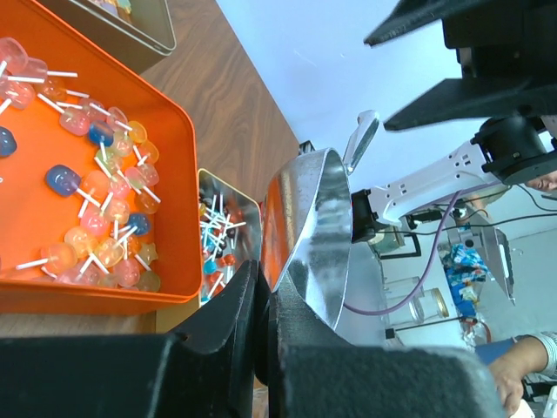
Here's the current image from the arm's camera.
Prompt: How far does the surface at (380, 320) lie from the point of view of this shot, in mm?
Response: approx. 968 mm

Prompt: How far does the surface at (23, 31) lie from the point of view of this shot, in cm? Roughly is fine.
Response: approx. 23 cm

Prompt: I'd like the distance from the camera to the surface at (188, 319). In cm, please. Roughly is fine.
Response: approx. 8 cm

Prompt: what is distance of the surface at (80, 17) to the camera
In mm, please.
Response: approx. 266 mm

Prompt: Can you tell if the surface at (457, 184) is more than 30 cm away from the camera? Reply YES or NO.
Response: YES

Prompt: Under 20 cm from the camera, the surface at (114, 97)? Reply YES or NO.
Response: NO

